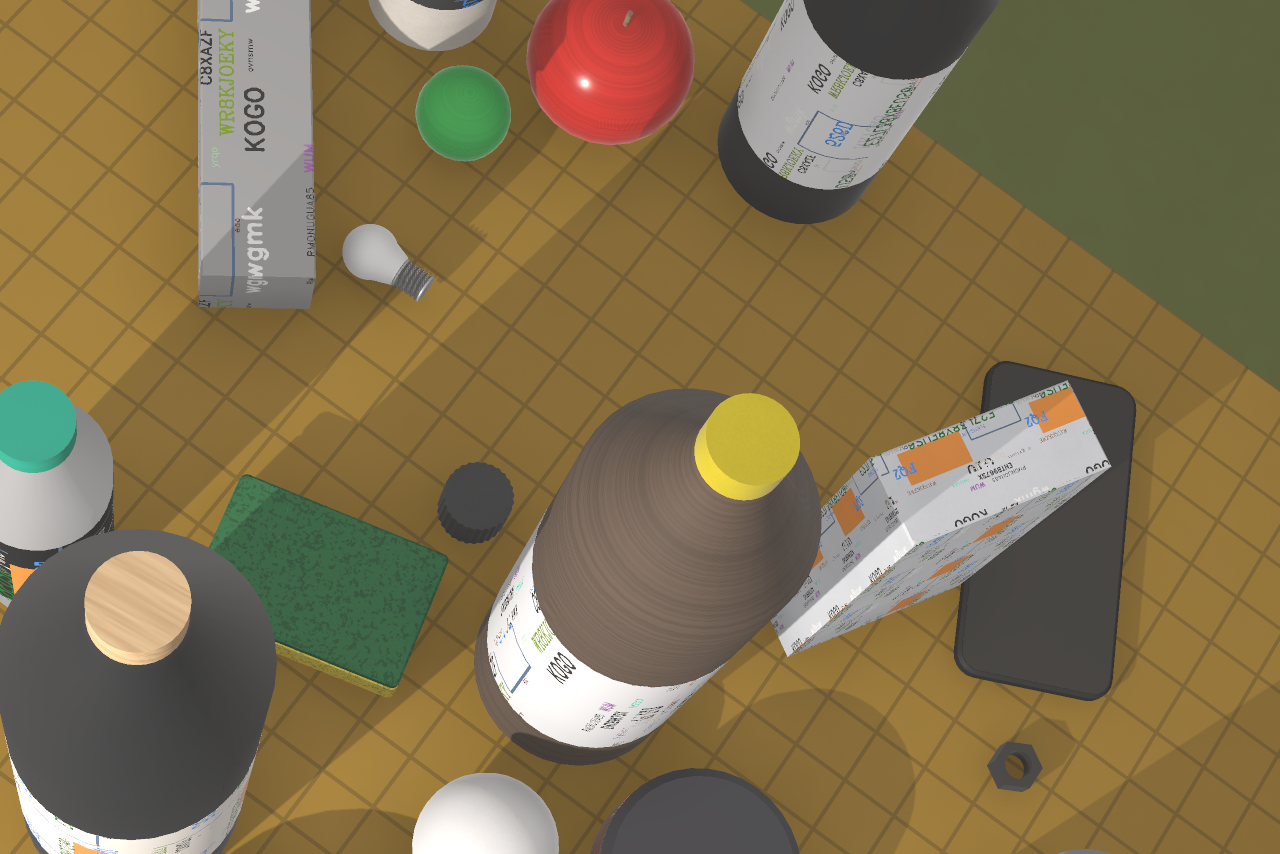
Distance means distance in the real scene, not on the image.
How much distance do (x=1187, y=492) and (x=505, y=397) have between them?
32.1 cm

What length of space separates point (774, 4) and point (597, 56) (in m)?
0.959

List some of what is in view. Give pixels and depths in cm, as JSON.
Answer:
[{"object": "phone", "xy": [1057, 567], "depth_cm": 108.0}, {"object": "nut", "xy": [1026, 760], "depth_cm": 105.1}]

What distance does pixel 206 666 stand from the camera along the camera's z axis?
0.724 m

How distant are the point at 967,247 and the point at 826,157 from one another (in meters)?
0.114

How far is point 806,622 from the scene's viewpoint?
1.012 meters

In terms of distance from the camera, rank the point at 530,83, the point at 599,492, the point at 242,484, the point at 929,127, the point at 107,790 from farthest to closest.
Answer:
the point at 929,127, the point at 530,83, the point at 242,484, the point at 599,492, the point at 107,790

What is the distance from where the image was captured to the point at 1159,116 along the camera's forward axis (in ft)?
6.633

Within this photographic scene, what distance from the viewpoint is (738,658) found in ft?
3.427

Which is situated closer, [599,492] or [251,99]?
[599,492]

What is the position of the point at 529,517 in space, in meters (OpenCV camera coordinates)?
(-0.048, 0.039, 1.046)

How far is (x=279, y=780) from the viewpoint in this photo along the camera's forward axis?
98.8 cm

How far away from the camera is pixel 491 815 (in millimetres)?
943

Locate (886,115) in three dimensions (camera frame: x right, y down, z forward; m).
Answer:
(0.104, -0.131, 1.011)

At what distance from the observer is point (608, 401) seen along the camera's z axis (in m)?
1.070

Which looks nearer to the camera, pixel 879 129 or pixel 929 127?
pixel 879 129

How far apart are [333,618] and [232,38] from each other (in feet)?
0.854

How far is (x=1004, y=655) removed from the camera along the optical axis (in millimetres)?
1061
